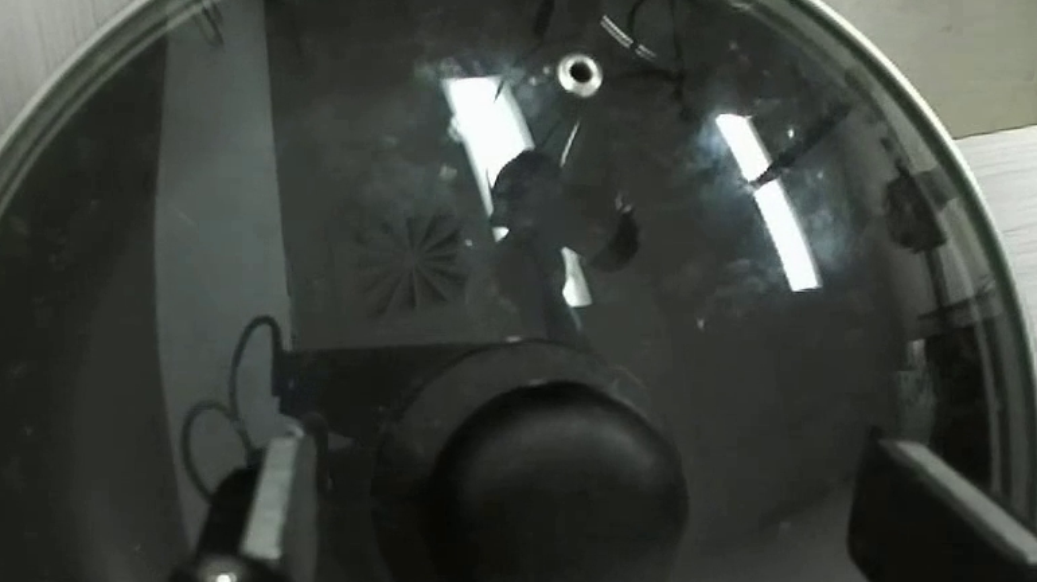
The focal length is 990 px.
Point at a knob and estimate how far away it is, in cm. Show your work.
Location: (561, 514)
Edges: (440, 529), (684, 513)
Size in pixels = sqrt((684 - 440)^2 + (529 - 513)^2) = 245 px
True size: about 4.3 cm
Depth = focal length * true size / size in pixels = 990 * 4.3 / 245 = 17.4 cm
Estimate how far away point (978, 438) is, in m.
0.223
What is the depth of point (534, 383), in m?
0.180
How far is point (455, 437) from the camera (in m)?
0.176
